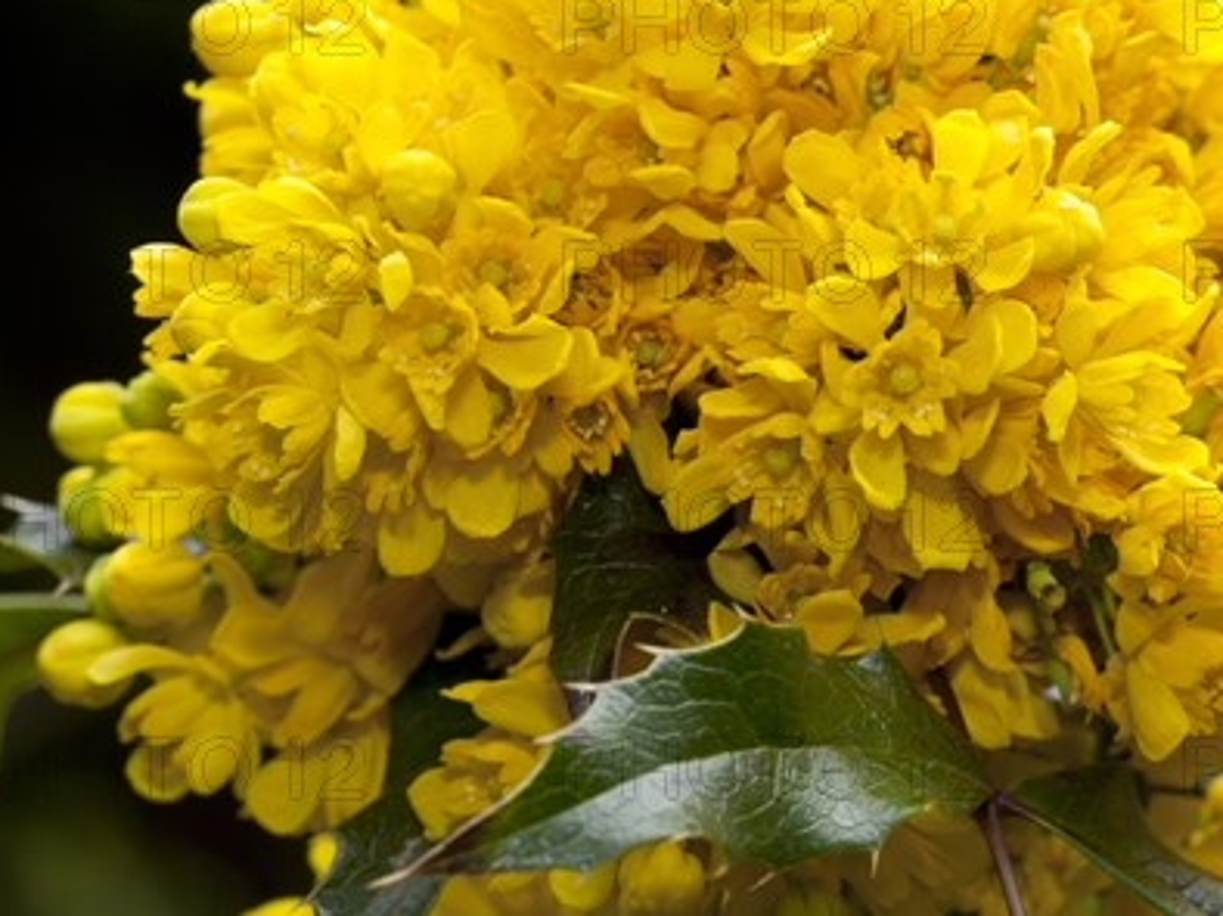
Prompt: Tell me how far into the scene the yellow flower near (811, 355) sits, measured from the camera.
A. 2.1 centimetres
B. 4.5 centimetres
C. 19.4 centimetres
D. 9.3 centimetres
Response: C.

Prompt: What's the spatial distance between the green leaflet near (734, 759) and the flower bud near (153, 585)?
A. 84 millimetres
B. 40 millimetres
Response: B.

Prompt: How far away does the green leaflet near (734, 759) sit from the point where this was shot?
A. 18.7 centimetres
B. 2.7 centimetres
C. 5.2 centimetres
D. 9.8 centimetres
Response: A.

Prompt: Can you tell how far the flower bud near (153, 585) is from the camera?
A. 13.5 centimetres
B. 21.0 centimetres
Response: B.

